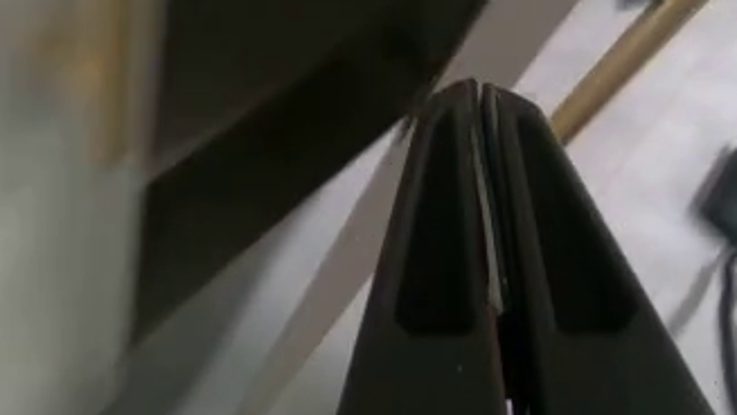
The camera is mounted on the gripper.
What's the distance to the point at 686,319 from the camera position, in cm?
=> around 92.1 cm
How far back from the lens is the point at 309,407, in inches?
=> around 30.1 in
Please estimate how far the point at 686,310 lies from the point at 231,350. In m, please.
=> around 0.574 m
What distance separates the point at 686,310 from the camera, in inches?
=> around 36.5 in
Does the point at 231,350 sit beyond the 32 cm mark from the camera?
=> yep
